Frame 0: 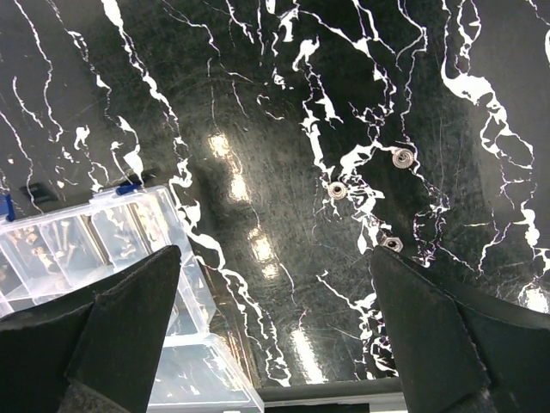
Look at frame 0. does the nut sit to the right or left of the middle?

right

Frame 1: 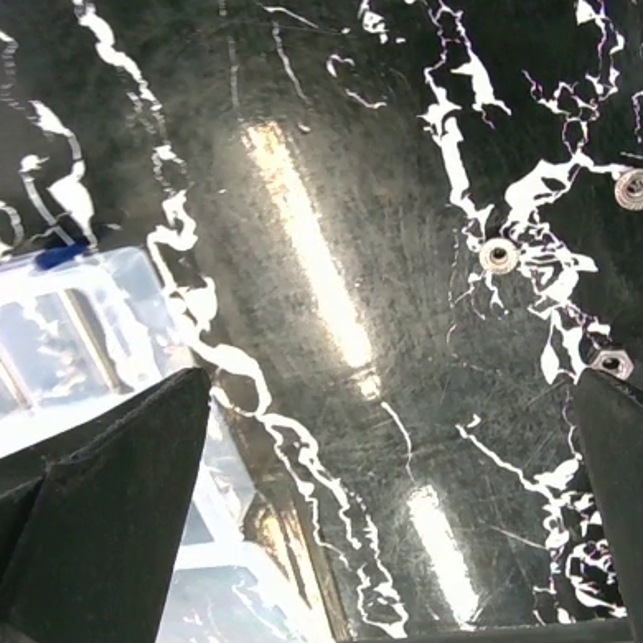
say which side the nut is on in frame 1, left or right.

right

